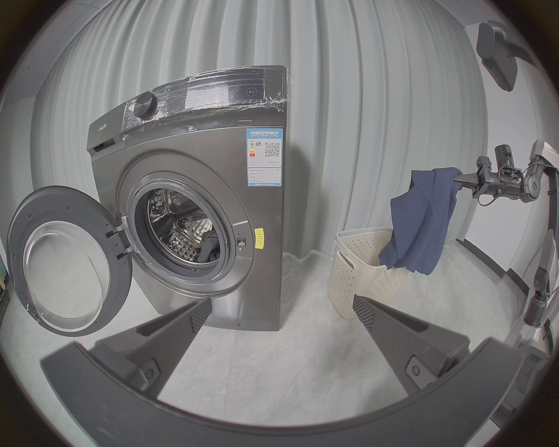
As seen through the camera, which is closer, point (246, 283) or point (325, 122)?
point (246, 283)

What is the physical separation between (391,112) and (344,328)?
1.233 meters

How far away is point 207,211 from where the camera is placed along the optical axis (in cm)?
31.4

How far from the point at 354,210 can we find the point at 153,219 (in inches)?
44.20

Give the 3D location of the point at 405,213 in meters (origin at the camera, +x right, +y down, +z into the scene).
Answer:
(0.366, -0.028, 0.361)

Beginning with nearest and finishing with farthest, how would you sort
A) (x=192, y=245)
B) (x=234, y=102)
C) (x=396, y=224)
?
(x=234, y=102), (x=396, y=224), (x=192, y=245)

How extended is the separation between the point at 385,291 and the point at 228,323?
2.229ft

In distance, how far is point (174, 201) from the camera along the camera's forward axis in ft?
2.036

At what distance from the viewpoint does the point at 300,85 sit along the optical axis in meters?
0.607

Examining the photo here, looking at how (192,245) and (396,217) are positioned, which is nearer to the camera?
(396,217)

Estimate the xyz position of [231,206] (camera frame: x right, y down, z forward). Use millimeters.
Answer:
(-104, -36, 318)

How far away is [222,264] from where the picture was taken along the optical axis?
382 millimetres

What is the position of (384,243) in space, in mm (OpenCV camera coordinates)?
(575, 111, 721)

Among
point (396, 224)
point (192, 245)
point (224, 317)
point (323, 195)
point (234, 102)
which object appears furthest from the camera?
point (323, 195)

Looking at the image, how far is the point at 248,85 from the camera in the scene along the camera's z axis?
205 millimetres

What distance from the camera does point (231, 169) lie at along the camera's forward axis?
27.6 centimetres

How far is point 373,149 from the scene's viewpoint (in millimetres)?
737

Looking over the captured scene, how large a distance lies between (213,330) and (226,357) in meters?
0.137

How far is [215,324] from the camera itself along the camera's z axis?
0.527 meters

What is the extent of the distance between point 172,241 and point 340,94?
1150mm

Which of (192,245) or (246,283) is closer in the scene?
(246,283)

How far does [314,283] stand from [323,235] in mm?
343

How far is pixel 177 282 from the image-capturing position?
42.9cm
